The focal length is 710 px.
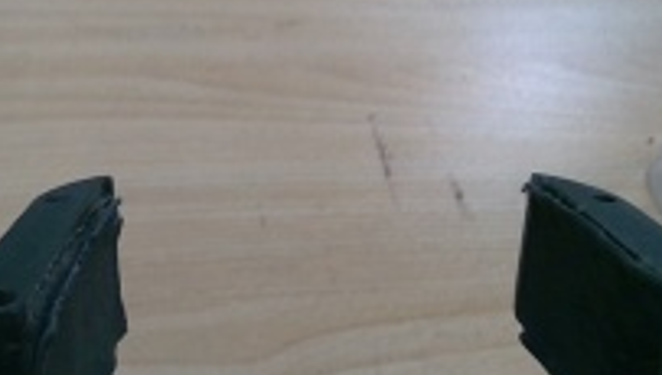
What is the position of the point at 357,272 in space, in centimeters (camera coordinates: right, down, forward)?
(0.7, 2.4, 20.3)

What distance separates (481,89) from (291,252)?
0.11 meters

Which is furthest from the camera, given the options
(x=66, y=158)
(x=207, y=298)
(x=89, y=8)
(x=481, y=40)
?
(x=481, y=40)

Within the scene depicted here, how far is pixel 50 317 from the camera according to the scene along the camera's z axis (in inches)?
2.71

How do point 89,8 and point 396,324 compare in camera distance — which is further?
point 89,8

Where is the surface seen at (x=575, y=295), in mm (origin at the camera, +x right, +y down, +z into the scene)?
(30, 13, 92)

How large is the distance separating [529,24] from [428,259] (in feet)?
0.45

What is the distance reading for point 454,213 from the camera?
22.4 cm

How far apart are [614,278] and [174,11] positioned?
22.4 cm

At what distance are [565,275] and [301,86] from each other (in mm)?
171

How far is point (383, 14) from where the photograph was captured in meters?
0.29

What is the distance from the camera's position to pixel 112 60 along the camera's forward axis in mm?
247

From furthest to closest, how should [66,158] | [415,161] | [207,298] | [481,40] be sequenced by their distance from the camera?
[481,40] → [415,161] → [66,158] → [207,298]

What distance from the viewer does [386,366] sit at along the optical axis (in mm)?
185

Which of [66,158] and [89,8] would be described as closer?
[66,158]

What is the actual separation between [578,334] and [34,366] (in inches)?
2.54

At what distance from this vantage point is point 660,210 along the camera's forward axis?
240 mm

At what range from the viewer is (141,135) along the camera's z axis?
0.23 metres

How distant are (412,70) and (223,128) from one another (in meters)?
0.08

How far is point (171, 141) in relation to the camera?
0.23 metres

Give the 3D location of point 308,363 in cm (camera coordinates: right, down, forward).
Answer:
(-0.6, 4.5, 18.1)

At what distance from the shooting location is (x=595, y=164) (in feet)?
0.82

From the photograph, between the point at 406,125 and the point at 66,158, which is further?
the point at 406,125
